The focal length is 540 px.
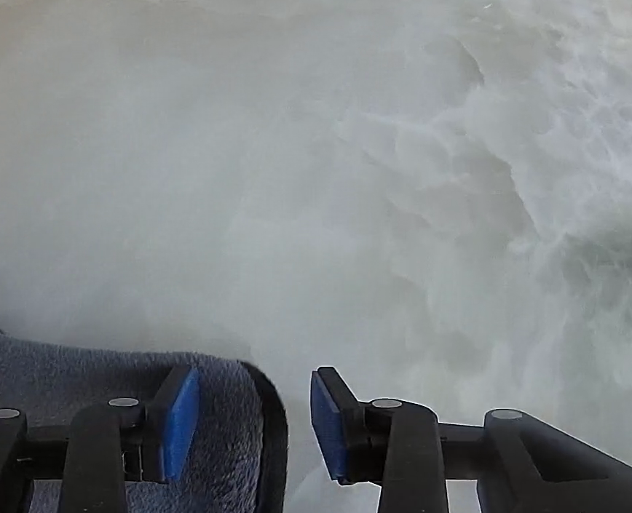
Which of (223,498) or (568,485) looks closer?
(568,485)

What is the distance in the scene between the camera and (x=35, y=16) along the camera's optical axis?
0.29 m

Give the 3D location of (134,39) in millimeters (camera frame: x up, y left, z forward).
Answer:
(119, 97, 271)

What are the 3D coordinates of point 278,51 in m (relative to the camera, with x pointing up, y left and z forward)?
(0.104, 0.017, 0.264)

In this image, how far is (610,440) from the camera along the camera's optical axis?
0.17m

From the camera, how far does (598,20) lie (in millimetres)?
292

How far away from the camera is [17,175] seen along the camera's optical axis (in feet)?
0.74

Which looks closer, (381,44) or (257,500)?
(257,500)

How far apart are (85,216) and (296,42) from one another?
0.455 ft

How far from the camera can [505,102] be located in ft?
0.82

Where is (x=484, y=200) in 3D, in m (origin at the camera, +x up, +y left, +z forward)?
(0.023, -0.071, 0.222)

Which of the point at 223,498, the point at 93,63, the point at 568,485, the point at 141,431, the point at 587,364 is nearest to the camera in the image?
the point at 568,485

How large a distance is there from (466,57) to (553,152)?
0.230 feet

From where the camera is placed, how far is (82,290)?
198 millimetres

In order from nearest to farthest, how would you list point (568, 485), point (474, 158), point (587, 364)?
point (568, 485) < point (587, 364) < point (474, 158)

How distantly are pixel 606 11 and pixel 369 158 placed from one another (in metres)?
0.22

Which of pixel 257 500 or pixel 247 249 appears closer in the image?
pixel 257 500

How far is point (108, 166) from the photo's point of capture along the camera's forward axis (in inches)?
8.97

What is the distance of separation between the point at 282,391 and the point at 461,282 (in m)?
0.08

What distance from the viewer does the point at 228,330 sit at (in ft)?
0.63

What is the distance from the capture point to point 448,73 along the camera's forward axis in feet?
0.85

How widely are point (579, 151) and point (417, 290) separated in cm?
11.3

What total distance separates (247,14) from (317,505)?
9.70 inches
